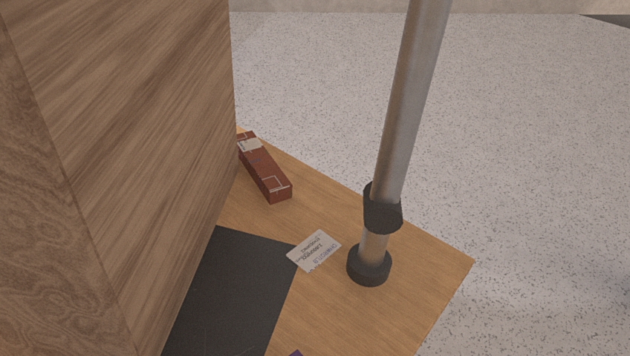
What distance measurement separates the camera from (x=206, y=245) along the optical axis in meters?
0.753

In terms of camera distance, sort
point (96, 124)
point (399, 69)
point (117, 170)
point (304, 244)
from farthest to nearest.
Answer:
point (304, 244) > point (399, 69) > point (117, 170) > point (96, 124)

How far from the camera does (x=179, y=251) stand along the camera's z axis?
0.622 meters

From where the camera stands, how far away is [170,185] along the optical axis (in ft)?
1.822

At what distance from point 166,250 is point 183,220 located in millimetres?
57

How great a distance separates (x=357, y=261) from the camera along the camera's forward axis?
2.315 ft

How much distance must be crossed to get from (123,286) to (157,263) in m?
0.082

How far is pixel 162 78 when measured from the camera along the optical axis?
0.488 meters

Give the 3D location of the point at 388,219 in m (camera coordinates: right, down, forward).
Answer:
(0.102, 0.057, 0.610)

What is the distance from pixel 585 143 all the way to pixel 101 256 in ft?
8.802

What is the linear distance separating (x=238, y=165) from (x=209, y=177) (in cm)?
18.4

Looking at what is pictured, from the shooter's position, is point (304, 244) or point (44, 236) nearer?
point (44, 236)

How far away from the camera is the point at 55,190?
1.146 ft

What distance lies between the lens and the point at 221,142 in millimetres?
754

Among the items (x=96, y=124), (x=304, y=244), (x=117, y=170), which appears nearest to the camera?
(x=96, y=124)

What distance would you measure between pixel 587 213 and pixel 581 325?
64.8cm

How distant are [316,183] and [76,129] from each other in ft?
1.896

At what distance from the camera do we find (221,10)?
0.655 metres

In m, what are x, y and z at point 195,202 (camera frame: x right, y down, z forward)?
(-0.179, 0.036, 0.659)

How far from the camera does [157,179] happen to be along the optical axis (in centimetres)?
51.3

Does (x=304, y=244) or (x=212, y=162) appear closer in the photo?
(x=212, y=162)

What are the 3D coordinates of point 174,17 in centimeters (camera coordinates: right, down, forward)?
(-15.8, -18.1, 49.8)
